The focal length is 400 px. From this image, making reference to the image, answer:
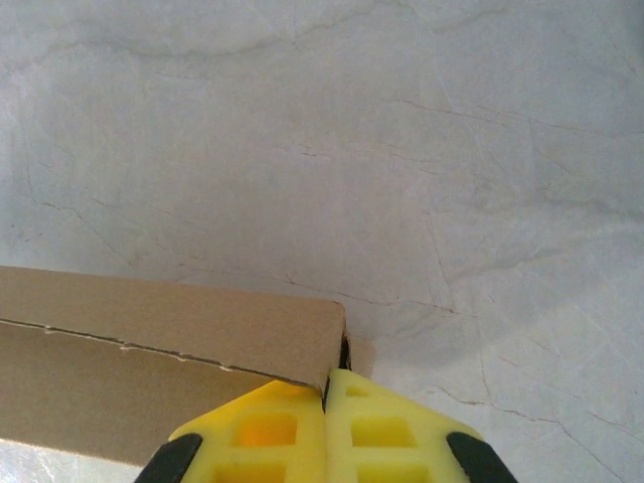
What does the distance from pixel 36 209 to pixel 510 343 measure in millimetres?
329

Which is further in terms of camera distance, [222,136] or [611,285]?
[222,136]

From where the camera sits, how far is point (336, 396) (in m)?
0.077

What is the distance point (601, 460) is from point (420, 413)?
215mm

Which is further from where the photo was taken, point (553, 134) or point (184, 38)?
point (184, 38)

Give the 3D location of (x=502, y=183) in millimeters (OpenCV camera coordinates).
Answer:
(105, -34, 223)

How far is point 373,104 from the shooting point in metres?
0.237

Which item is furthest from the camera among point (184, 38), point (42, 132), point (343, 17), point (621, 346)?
point (42, 132)

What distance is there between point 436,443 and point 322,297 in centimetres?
18.2

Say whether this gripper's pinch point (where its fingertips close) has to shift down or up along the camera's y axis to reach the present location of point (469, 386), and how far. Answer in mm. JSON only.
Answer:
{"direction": "down", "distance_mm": 48}

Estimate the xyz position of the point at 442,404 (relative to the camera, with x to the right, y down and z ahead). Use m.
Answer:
(0.073, 0.094, 0.229)

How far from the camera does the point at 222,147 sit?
256mm

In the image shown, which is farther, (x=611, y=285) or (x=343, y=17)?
(x=343, y=17)

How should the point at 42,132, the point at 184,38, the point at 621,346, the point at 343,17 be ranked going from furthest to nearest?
the point at 42,132 > the point at 184,38 > the point at 343,17 > the point at 621,346

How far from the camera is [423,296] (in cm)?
23.2

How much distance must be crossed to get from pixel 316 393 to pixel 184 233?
0.206 metres

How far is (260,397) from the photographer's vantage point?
0.252ft

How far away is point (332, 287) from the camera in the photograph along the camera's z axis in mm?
242

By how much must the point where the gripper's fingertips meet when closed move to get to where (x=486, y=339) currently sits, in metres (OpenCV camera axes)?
(0.095, 0.020, 0.132)

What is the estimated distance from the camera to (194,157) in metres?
0.260

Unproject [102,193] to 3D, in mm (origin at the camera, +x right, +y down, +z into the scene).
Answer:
(-150, -34, 273)

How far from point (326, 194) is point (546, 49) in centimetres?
14.8

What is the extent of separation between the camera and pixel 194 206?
260 millimetres

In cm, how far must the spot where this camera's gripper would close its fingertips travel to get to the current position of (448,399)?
16.5

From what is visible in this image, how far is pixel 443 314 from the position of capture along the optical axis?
229 millimetres

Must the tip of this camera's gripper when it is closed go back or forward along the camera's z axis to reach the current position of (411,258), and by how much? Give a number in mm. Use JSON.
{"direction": "forward", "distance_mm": 140}

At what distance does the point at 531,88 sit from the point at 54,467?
0.400m
